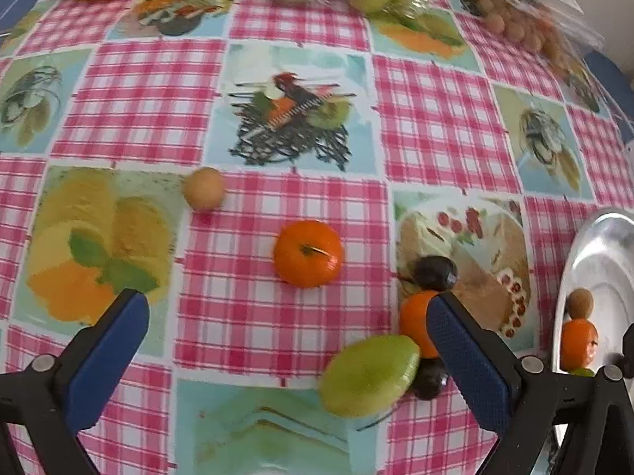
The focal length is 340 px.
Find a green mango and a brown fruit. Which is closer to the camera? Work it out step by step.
Green mango: pixel (368, 375), depth ≈ 13.7 cm
Brown fruit: pixel (203, 188), depth ≈ 18.8 cm
Comparison: 13.7 < 18.8
Answer: green mango
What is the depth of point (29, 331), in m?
0.157
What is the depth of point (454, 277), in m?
0.172
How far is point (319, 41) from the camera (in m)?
0.271
